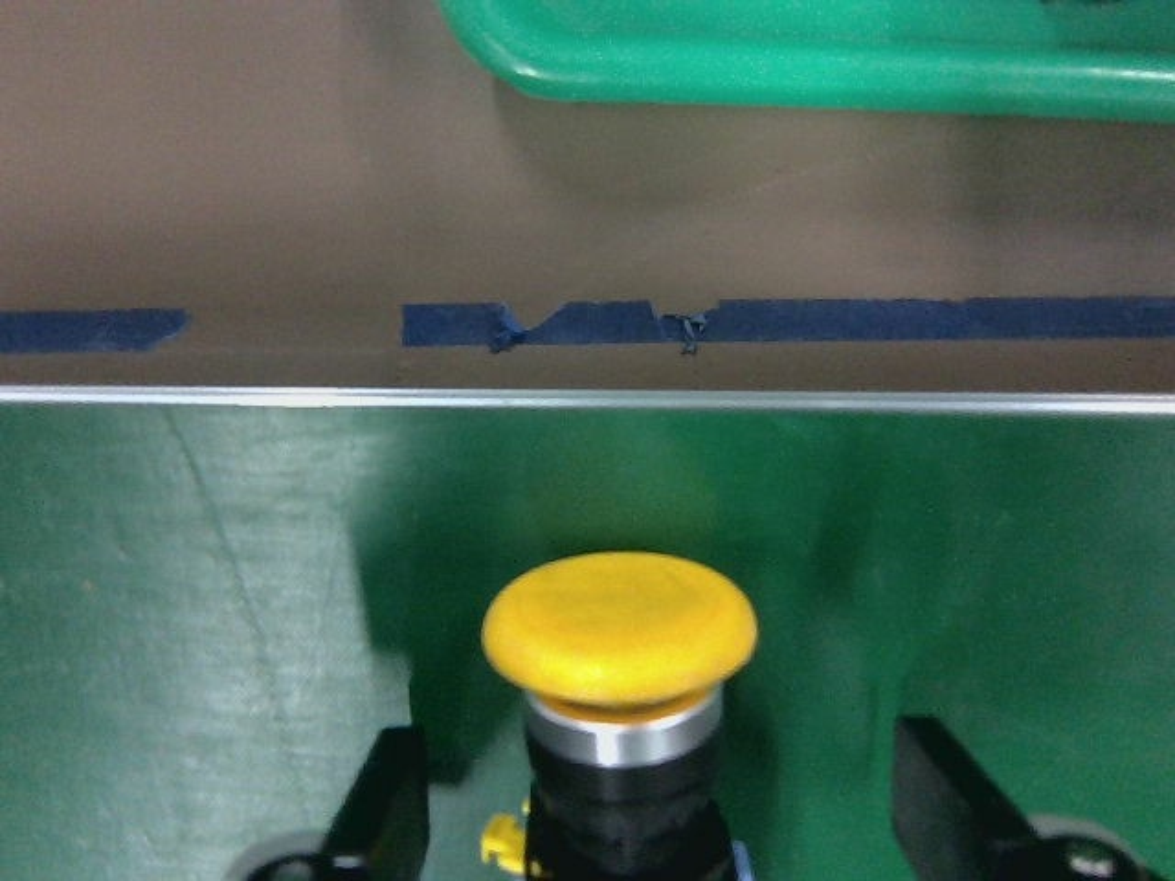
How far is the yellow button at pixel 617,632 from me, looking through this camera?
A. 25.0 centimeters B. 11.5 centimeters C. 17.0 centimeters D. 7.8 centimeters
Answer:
B
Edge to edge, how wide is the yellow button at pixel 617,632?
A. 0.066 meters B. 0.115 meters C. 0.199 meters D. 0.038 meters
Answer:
D
